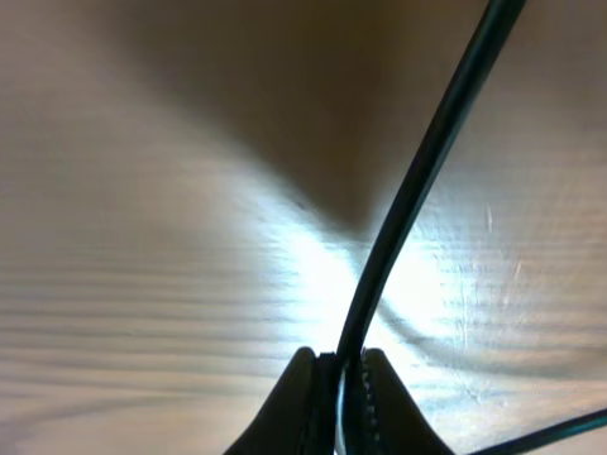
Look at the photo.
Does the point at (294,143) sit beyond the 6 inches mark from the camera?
No
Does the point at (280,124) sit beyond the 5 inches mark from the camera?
No
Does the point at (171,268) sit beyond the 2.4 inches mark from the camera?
Yes
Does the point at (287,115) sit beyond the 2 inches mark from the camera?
Yes
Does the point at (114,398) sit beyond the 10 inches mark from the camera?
No
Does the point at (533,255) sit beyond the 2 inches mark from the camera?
Yes
